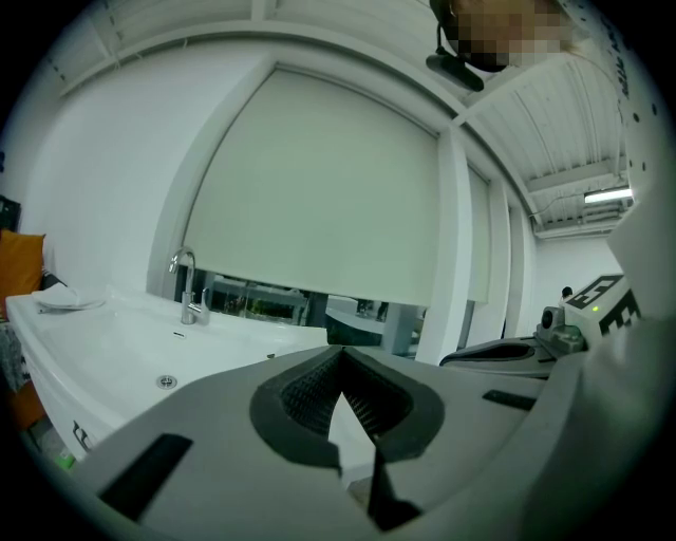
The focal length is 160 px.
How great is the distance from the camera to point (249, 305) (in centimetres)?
126.3

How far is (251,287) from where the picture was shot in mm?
1275

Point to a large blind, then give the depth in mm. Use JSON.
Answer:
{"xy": [317, 191], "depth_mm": 794}

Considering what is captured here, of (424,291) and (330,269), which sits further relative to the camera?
(424,291)

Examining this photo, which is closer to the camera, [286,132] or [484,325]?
[286,132]

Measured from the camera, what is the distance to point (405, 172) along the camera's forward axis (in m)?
0.990

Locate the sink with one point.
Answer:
(127, 339)

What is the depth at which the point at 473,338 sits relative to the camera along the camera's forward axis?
1483mm

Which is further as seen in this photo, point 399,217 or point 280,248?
point 399,217

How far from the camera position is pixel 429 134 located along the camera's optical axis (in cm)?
112.2

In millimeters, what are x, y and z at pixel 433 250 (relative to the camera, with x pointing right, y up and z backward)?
(691, 131, -1068)

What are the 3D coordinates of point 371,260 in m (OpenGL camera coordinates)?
(0.181, 0.047, -0.896)

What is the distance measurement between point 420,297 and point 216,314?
1154mm

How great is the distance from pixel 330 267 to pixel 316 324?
0.325 metres

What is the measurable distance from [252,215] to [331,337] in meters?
1.311

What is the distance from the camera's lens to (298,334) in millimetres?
557

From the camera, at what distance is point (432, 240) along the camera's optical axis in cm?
106.3

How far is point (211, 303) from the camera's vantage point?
1.104m

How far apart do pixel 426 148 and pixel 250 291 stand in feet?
6.460
